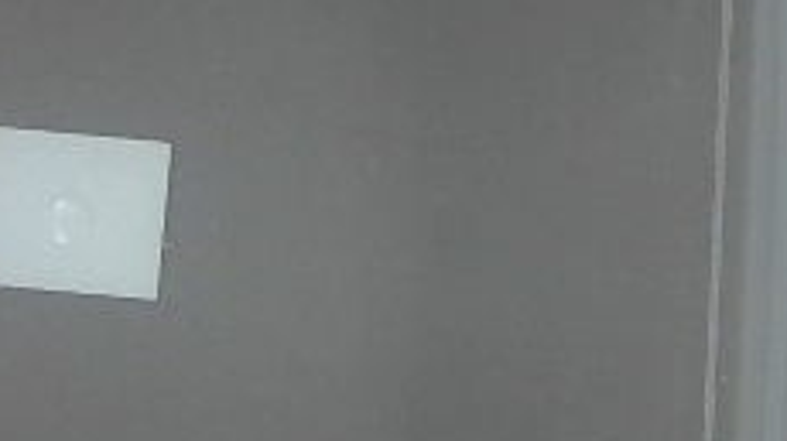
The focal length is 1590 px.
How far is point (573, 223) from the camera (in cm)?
35.0
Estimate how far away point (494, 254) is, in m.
0.35
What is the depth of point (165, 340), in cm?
34.9
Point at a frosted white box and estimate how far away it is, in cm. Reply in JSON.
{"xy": [59, 210], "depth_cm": 34.9}
